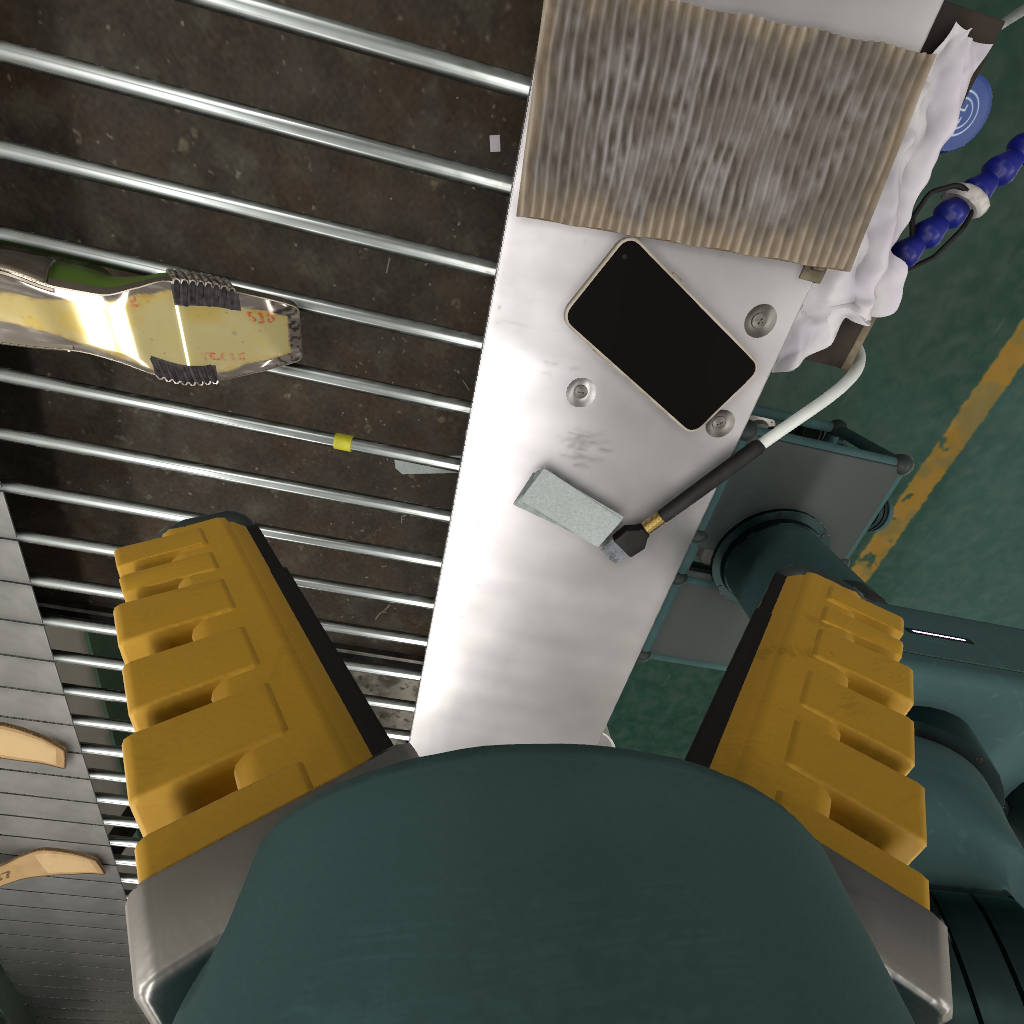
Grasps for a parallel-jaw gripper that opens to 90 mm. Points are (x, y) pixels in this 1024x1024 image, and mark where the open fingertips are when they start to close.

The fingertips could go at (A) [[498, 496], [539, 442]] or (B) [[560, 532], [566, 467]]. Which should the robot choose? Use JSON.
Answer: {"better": "B", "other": "misses"}

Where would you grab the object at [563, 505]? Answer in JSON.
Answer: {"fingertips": [[545, 530], [588, 480]]}

